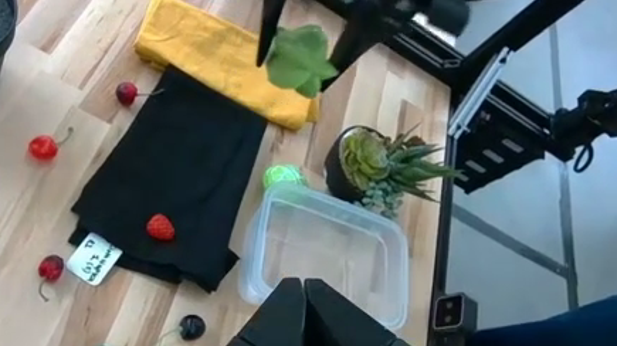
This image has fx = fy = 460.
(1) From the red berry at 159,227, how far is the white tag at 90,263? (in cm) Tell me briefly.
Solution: Close to 7.3 centimeters.
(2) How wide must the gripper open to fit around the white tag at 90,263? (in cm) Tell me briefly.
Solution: Somewhere near 3.7 centimeters.
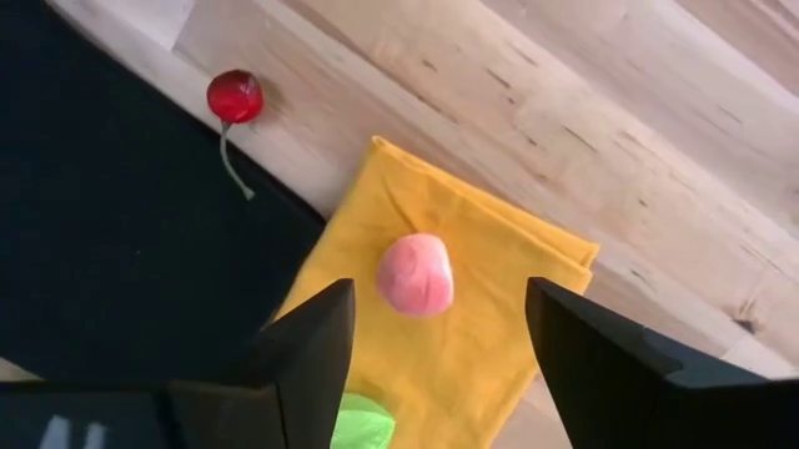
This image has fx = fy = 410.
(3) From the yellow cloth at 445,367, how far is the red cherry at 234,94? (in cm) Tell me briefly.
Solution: Close to 15.1 centimeters.
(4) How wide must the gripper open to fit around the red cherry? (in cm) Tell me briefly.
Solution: Somewhere near 2.1 centimeters.
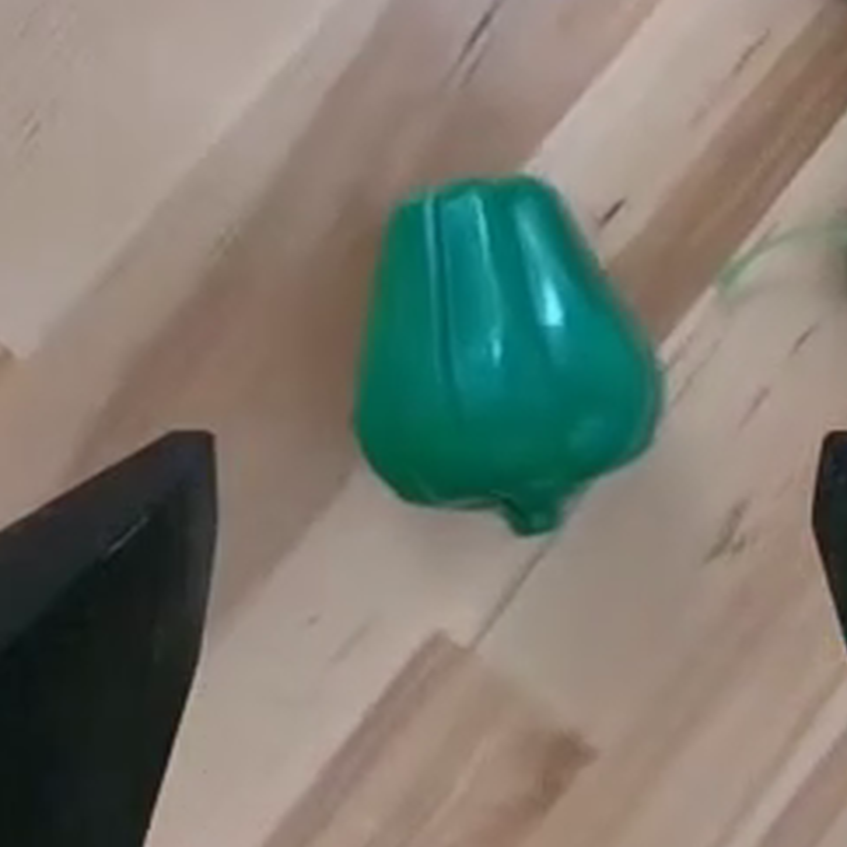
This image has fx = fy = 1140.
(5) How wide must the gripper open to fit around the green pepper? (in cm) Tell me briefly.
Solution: Somewhere near 4.7 centimeters.
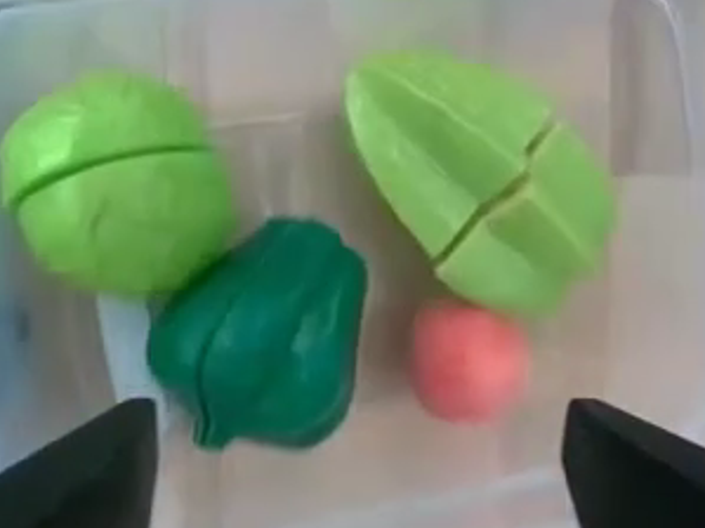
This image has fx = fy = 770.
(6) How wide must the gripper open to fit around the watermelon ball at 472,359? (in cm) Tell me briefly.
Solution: Somewhere near 3.1 centimeters.
